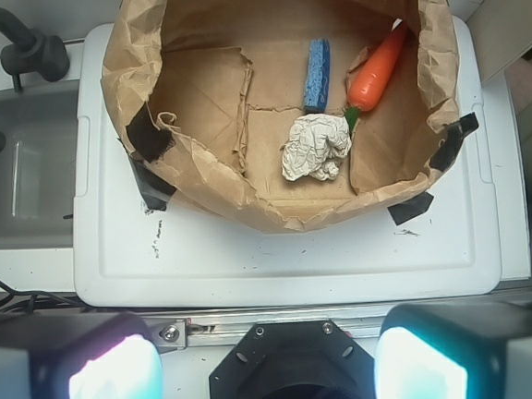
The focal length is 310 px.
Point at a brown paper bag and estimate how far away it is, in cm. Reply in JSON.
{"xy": [205, 76], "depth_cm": 30.0}
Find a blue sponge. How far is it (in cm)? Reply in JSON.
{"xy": [318, 76], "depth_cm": 27.5}
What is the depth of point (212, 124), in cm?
29.7
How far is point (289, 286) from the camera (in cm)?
28.5
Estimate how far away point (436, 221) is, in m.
0.288
